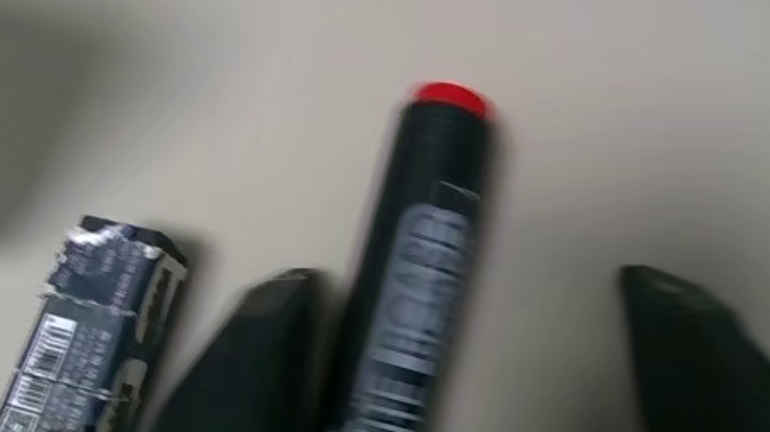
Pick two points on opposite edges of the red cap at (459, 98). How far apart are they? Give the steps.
Real size: about 1.3 cm
Edges: (420, 88), (488, 106)
Size in the image = sqrt((488 - 420)^2 + (106 - 88)^2) = 70 px
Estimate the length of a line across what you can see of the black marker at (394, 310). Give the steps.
Real size: about 1.7 cm
Edges: (347, 298), (450, 325)
Size in the image = sqrt((450 - 347)^2 + (325 - 298)^2) = 106 px
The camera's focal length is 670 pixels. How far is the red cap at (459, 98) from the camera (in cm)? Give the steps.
Distance from the camera = focal length * real size / size in the image = 670 * 1.3 / 70 = 12.4 cm
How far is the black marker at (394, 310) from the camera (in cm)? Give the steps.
Distance from the camera = focal length * real size / size in the image = 670 * 1.7 / 106 = 10.7 cm
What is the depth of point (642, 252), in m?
0.12
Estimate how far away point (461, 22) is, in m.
0.13
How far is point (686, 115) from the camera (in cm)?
12.5
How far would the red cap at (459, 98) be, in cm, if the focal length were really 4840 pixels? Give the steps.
Distance from the camera = focal length * real size / size in the image = 4840 * 1.3 / 70 = 89.9 cm
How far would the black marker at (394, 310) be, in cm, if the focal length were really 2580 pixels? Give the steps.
Distance from the camera = focal length * real size / size in the image = 2580 * 1.7 / 106 = 41.4 cm
